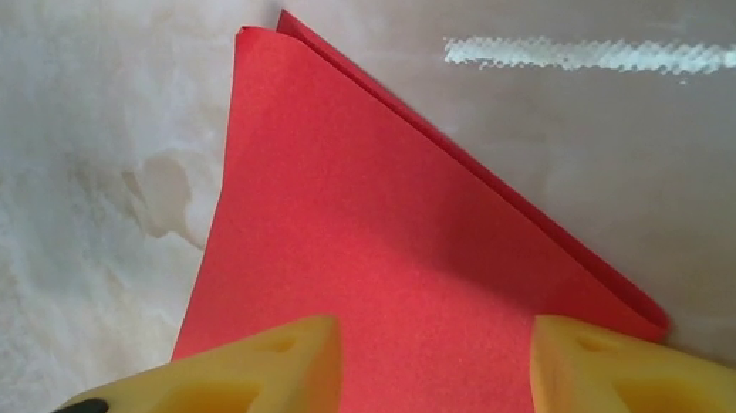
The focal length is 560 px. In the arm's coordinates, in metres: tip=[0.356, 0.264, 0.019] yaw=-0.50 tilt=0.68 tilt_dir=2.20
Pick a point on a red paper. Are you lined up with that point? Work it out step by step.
Red paper: at (354, 216)
Where the gripper would land if lowered vertically: (466, 321)
Error right in the image: about -0.027 m
Error up in the image: about 0.015 m
Image right, in the arm's axes = (cos(yaw), sin(yaw)) = (cos(-0.50), sin(-0.50)) = (0.878, -0.479)
Image up, in the arm's axes = (-sin(yaw), cos(yaw)) = (0.479, 0.878)
Move = error right * image right + error up * image up = -0.027 * (0.878, -0.479) + 0.015 * (0.479, 0.878) = (-0.017, 0.026) m
Goal = tip + move = (0.356, 0.264) + (-0.017, 0.026) = (0.339, 0.290) m
Length of the move = sqrt((-0.017)^2 + 0.026^2) = 0.031 m
Lined up (within 0.02 m)? 0.031 >= 0.02, so no
